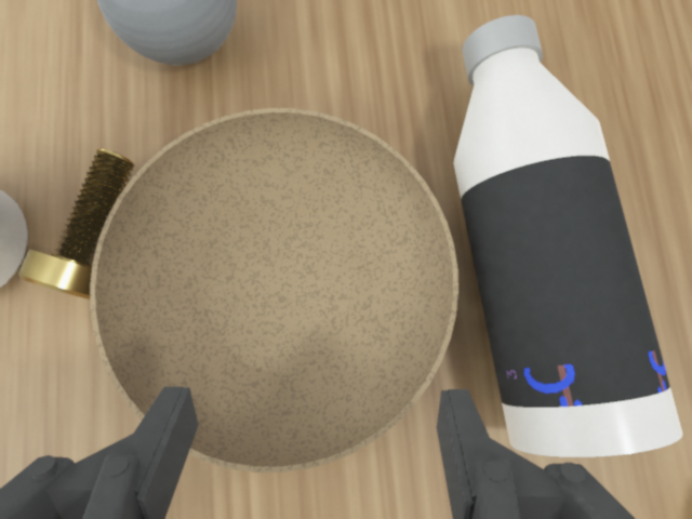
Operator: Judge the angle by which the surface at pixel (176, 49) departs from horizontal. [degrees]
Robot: 88 degrees.
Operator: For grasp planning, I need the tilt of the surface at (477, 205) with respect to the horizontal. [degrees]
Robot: 72 degrees.
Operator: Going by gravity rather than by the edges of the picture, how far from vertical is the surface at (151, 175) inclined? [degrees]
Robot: 9 degrees.
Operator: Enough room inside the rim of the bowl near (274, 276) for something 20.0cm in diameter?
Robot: No.
